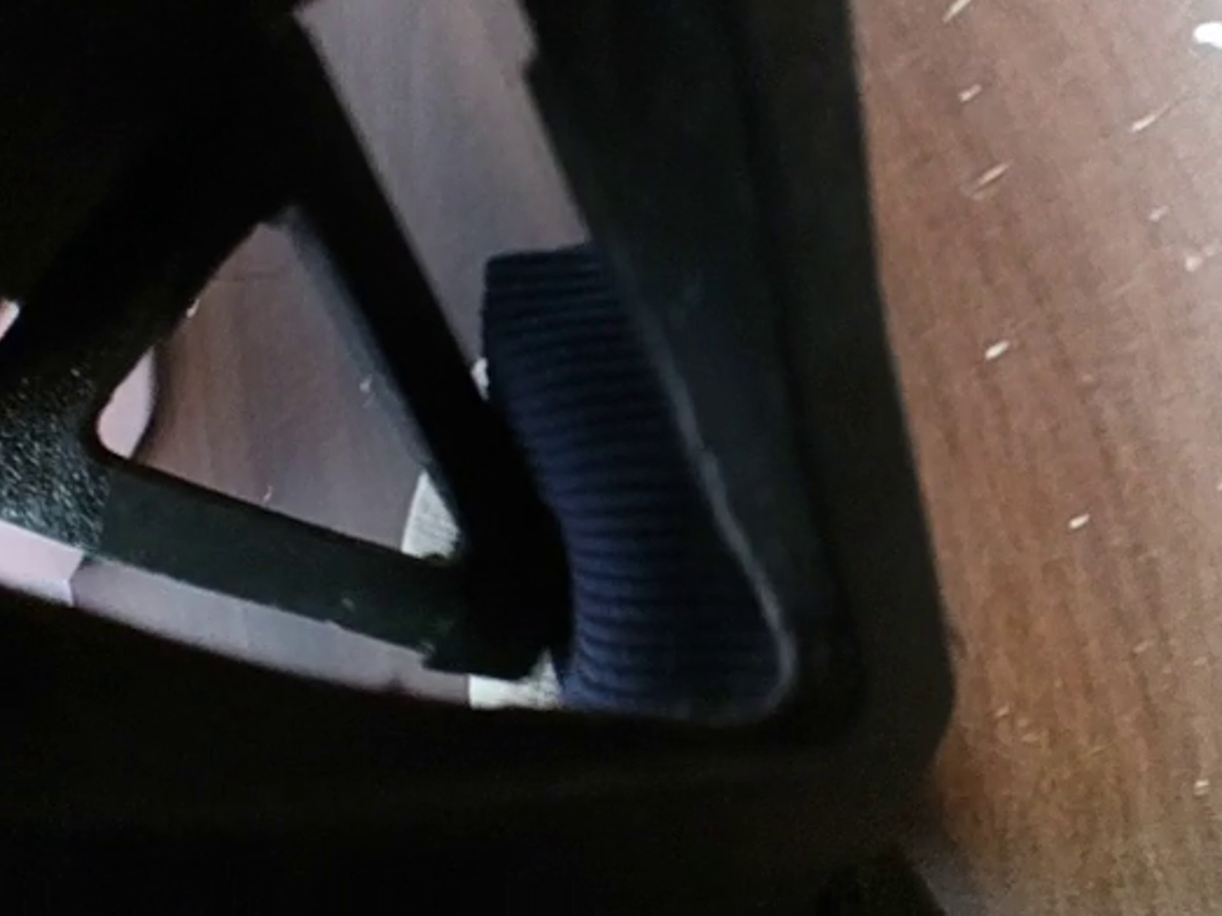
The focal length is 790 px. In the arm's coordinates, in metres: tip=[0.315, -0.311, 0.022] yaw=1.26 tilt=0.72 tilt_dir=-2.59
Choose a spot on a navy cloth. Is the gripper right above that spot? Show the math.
Navy cloth: pixel (674, 641)
Spot straight below the gripper: (779, 748)
Gap right in the image ≈ 0.007 m (measured in the arm's xy plane; from this camera angle, the point appears left of the landing spot)
Gap up in the image ≈ 0.027 m
Image right, in the arm's axes = (cos(yaw), sin(yaw)) = (cos(1.26), sin(1.26)) = (0.306, 0.952)
Image up, in the arm's axes = (-sin(yaw), cos(yaw)) = (-0.952, 0.306)
Move = gap right × image right + gap up × image up = 0.007 × (0.306, 0.952) + 0.027 × (-0.952, 0.306) = (-0.024, 0.015) m
New position = tip + move = (0.315, -0.311) + (-0.024, 0.015) = (0.291, -0.296) m
Distance to move = √((-0.024)² + 0.015²) = 0.028 m
Lined up (within 0.02 m)? 0.028 ≥ 0.02, so no
